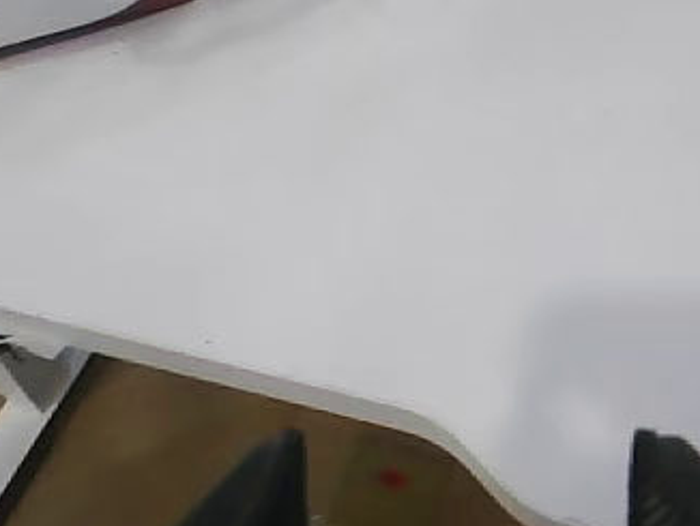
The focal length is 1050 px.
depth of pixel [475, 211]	16.0 in
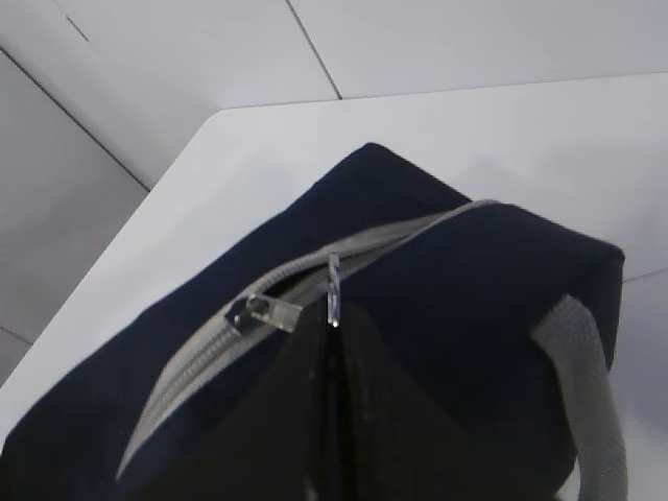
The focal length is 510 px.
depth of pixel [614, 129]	17.5 in
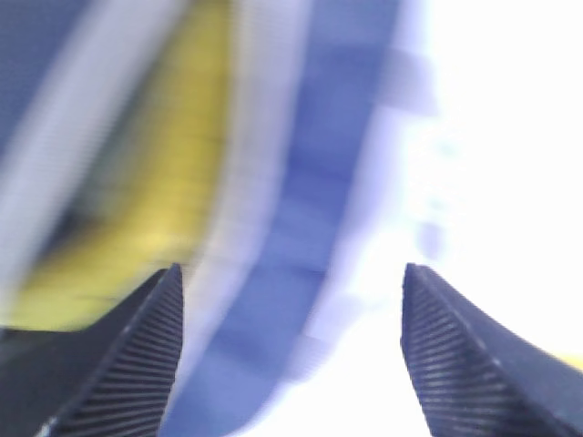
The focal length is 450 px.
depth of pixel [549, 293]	9.4 in
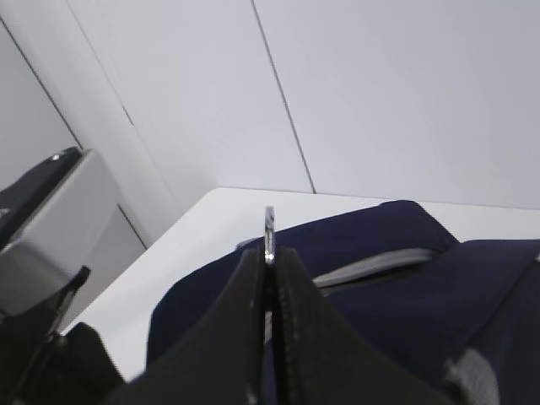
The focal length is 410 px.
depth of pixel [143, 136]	35.0 in
